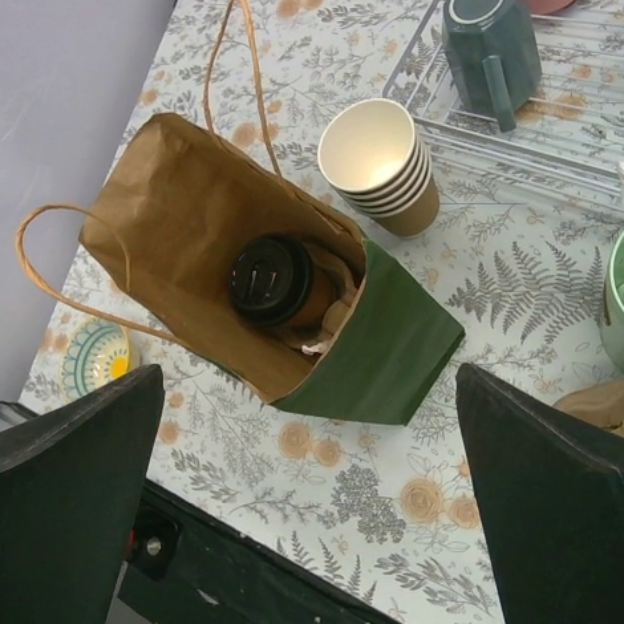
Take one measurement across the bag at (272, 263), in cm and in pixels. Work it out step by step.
Real span ≈ 33.6 cm
Edge pixels: (135, 135), (421, 402)
Span in the image = sqrt((421 - 135)^2 + (402 - 135)^2) = 391 px
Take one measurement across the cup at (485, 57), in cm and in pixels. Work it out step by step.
Real span ≈ 7.8 cm
Edge pixels: (449, 65), (536, 48)
Span in the image = sqrt((536 - 449)^2 + (65 - 48)^2) = 89 px
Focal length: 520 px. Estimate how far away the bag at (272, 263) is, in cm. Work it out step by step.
Depth = focal length * real span / span in the image = 520 * 33.6 / 391 = 44.7 cm
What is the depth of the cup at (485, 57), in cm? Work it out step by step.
Depth = focal length * real span / span in the image = 520 * 7.8 / 89 = 45.6 cm
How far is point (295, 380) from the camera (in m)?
0.400
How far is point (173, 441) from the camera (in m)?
0.635
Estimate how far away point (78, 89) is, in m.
0.793
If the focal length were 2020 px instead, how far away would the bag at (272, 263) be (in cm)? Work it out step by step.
Depth = focal length * real span / span in the image = 2020 * 33.6 / 391 = 173.6 cm
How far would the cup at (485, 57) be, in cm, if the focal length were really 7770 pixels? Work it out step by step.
Depth = focal length * real span / span in the image = 7770 * 7.8 / 89 = 681.0 cm
